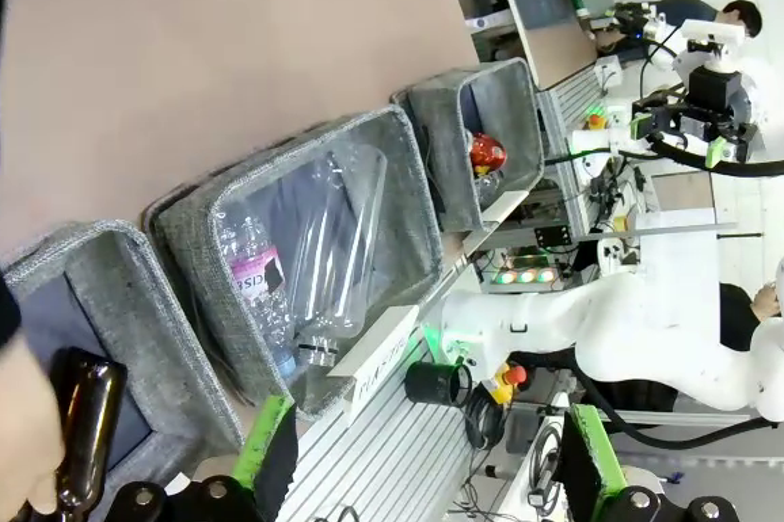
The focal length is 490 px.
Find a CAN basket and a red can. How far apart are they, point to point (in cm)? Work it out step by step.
CAN basket: pixel (501, 92), depth: about 82.7 cm
Red can: pixel (484, 157), depth: about 78.8 cm
Offset in the image plane: about 14.3 cm
Depth offset = 82.7 - 78.8 = 3.9 cm
Total distance = sqrt(offset in the image plane^2 + depth offset^2) = sqrt(14.3^2 + 3.9^2) = 14.8 cm
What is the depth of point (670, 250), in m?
1.605
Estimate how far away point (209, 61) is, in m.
0.433
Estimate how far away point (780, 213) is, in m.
2.321
